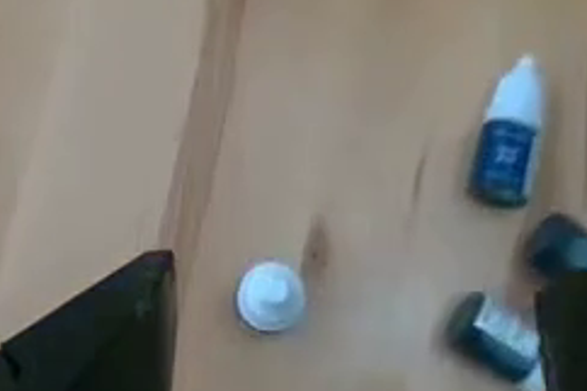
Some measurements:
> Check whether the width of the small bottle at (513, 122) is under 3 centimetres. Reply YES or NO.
YES
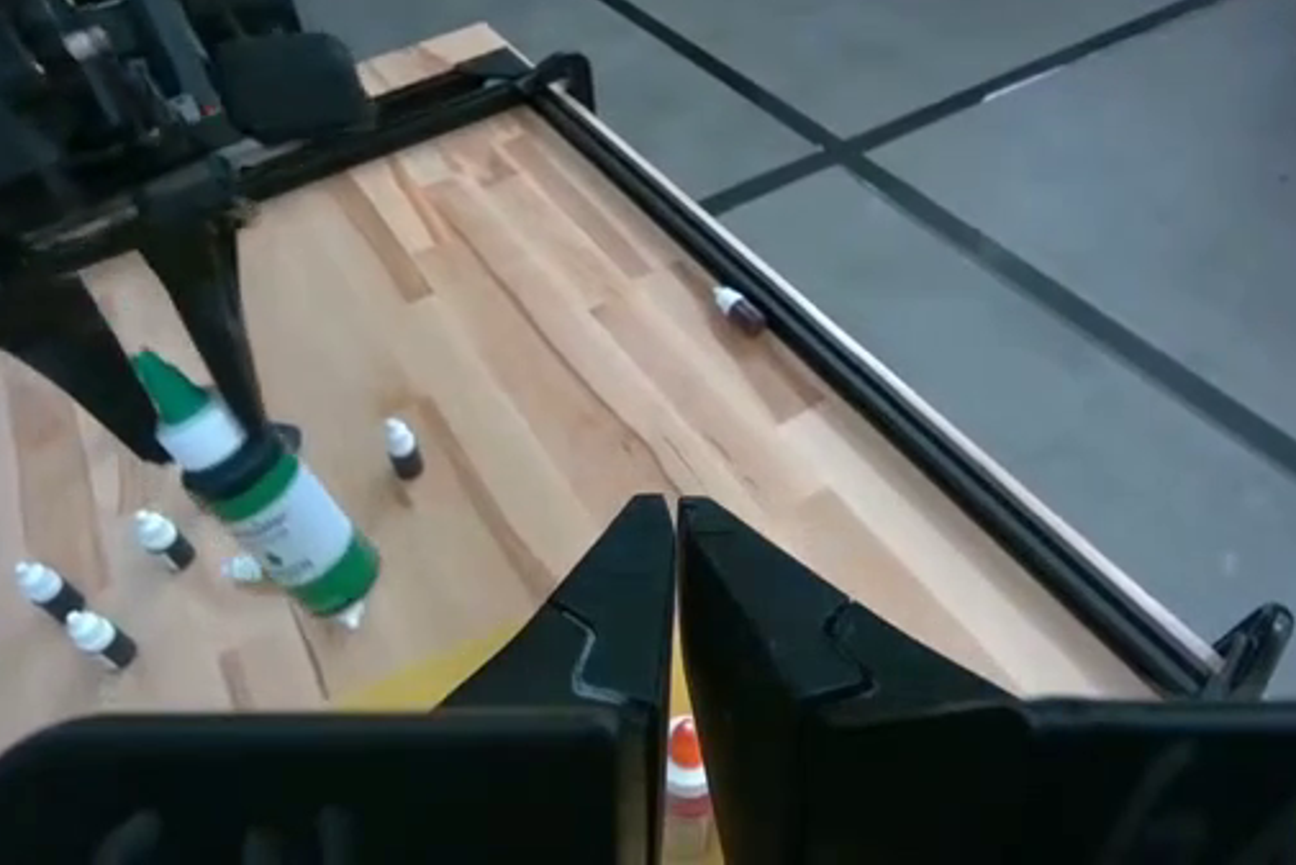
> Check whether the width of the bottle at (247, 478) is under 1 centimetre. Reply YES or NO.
NO
